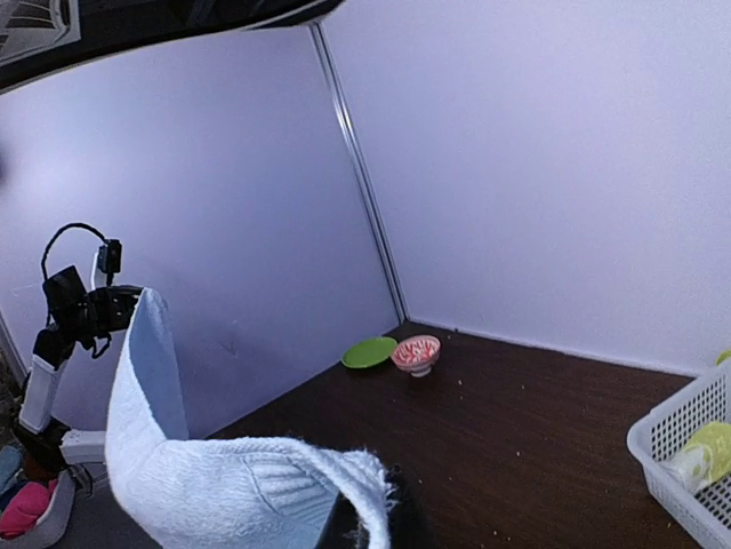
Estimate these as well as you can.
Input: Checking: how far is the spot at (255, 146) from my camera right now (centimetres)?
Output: 91.9cm
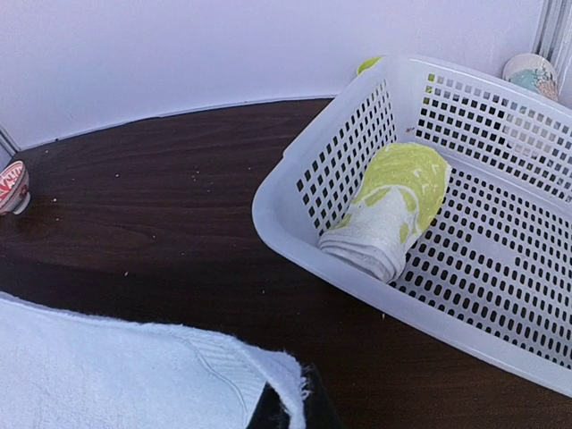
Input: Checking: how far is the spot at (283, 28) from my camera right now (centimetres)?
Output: 36.9cm
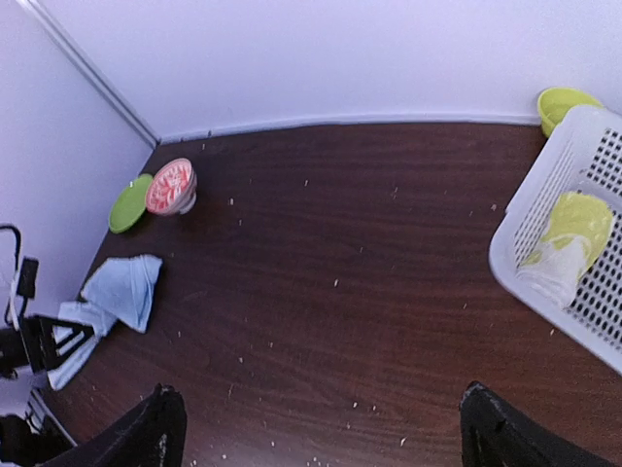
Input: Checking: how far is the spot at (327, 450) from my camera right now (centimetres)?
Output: 30.3cm
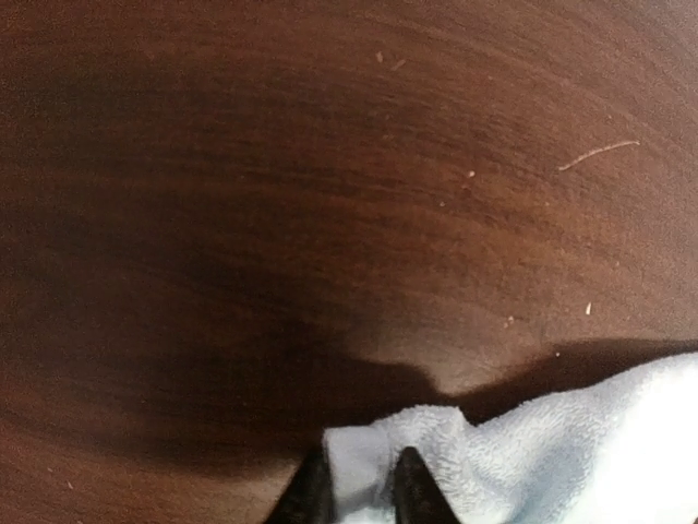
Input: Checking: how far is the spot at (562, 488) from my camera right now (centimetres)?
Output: 9.9cm
